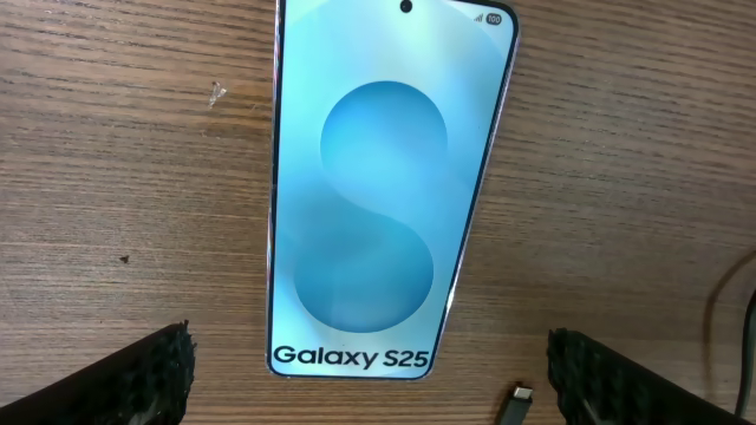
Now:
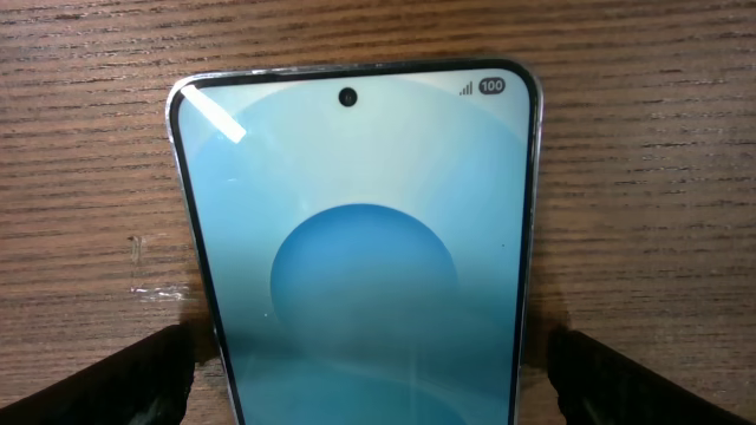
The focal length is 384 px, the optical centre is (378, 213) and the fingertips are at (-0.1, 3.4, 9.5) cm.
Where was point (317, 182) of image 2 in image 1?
[371, 61]
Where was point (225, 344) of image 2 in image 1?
[276, 180]
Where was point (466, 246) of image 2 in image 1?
[456, 122]
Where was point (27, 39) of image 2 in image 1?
out of view
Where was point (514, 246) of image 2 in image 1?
[485, 130]
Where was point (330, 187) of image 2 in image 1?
[378, 66]
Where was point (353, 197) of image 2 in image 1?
[392, 77]
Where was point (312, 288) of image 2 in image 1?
[350, 139]
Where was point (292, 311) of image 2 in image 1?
[332, 155]
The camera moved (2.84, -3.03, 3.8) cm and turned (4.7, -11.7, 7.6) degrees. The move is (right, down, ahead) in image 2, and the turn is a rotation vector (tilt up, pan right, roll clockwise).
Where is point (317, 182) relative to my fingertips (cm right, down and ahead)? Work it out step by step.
Match in image 1: (371, 61)
Lens distortion: small
Without the rotation = (371, 61) rotated by (-4.7, 11.7, -7.6) degrees = (431, 92)
Shift in x = 431 − 317 = 114 px
Pixels from centre = 431 − 378 = 53 px
Depth = (focal length × move right − pixels from centre × move ahead) / shift = (384 × 2.84 − 53 × 3.8) / 114 = (1090.56 − 201.4) / 114 = 889.16 / 114 = 7.8 cm
Right of the camera = (x − centre x) × depth / focal length = (317 − 378) × 7.8 / 384 = -1.2 cm
Down from the camera = (y − centre y) × depth / focal length = (182 − 213) × 7.8 / 384 = -0.6 cm
From the fingertips = (right, down, depth) − fingertips = (-1.2, -0.6, 7.8) − (-0.1, 3.4, 9.5) = (-1.1, -4.0, -1.7) cm
Is that point where the fingertips would close? no
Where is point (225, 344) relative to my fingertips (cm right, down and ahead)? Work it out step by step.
Match in image 1: (276, 180)
Lens distortion: small
Without the rotation = (276, 180) rotated by (-4.7, 11.7, -7.6) degrees = (355, 220)
Shift in x = 355 − 225 = 130 px
Pixels from centre = 355 − 378 = -23 px
Depth = (focal length × move right − pixels from centre × move ahead) / shift = (384 × 2.84 − (-23) × 3.8) / 130 = (1090.56 − (-87.4)) / 130 = 1177.96 / 130 = 9.1 cm
Right of the camera = (x − centre x) × depth / focal length = (225 − 378) × 9.1 / 384 = -3.6 cm
Down from the camera = (y − centre y) × depth / focal length = (344 − 213) × 9.1 / 384 = 3.1 cm
From the fingertips = (right, down, depth) − fingertips = (-3.6, 3.1, 9.1) − (-0.1, 3.4, 9.5) = (-3.5, -0.3, -0.4) cm
Is that point where the fingertips would close? maybe
